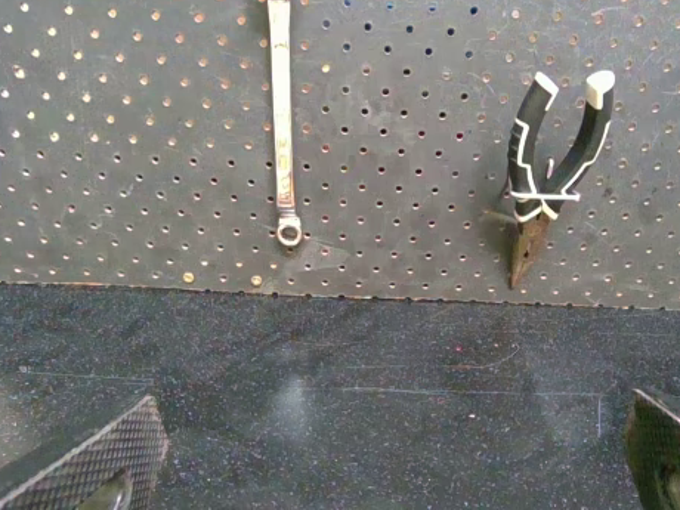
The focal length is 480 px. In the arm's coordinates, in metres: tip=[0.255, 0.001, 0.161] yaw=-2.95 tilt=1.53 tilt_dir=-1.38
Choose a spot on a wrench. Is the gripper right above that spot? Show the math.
Wrench: at (281, 111)
Going straight down, the gripper lands: below the image
Gap right in the image ≈ -0.083 m
Gap up in the image ≈ 0.248 m
Image right, in the arm's axes = (cos(yaw), sin(yaw)) = (cos(-2.95), sin(-2.95)) = (-0.982, -0.190)
Image up, in the arm's axes = (-sin(yaw), cos(yaw)) = (0.190, -0.982)
Move = gap right · image right + gap up · image up = -0.083 · (-0.982, -0.190) + 0.248 · (0.190, -0.982) = (0.129, -0.228) m
New position = tip + move = (0.255, 0.001) + (0.129, -0.228) = (0.384, -0.227) m
Length of the move = √(0.129² + (-0.228)²) = 0.262 m
Lined up (within 0.02 m)? 0.262 ≥ 0.02, so no
